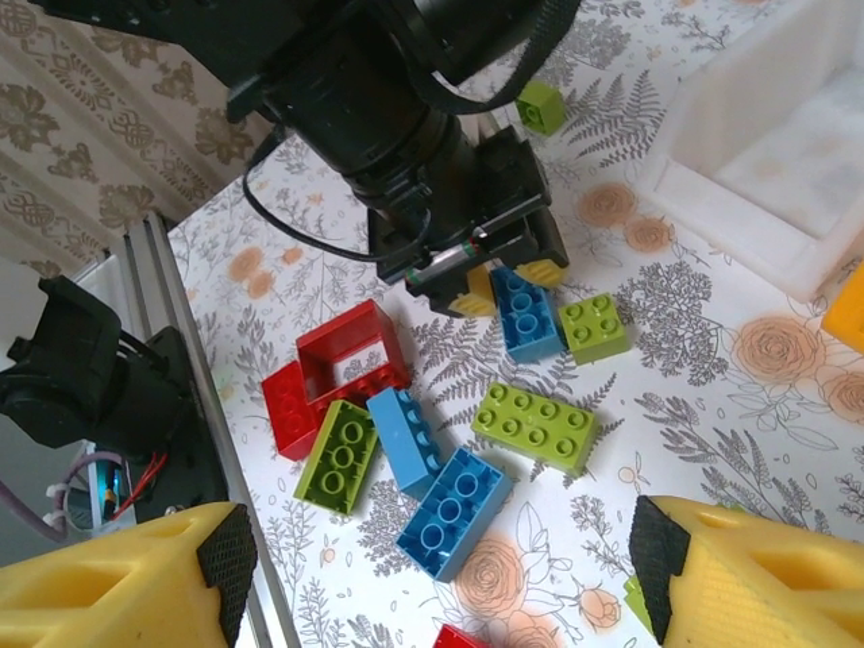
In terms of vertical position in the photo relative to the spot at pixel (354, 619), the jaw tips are further up.
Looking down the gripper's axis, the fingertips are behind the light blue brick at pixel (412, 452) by 168 mm.
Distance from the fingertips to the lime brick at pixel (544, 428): 201 mm.
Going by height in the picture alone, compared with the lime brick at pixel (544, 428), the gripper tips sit lower.
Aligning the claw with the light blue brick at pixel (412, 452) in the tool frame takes 13 mm to the left and 119 mm down.
